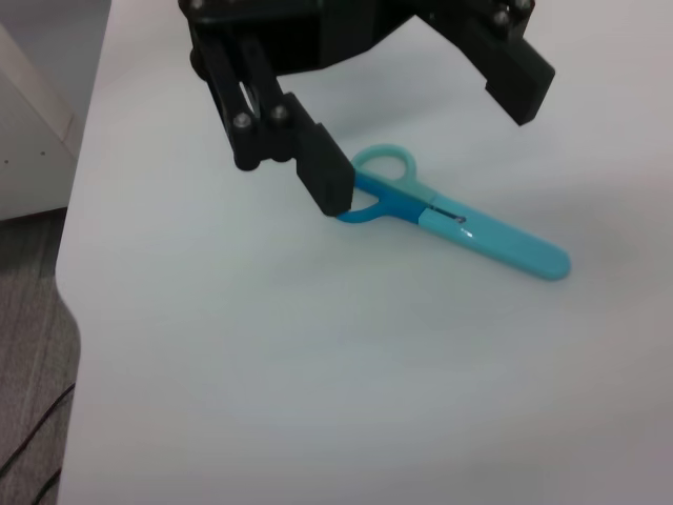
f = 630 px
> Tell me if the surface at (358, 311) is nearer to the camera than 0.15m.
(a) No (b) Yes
a
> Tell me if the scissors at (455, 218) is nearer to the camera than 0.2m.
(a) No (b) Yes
a
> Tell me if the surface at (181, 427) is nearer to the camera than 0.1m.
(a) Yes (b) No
b
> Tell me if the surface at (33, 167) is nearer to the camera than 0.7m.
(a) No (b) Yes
a
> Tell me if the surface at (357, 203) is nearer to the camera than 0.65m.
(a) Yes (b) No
a
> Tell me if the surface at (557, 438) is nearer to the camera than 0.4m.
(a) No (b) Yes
b
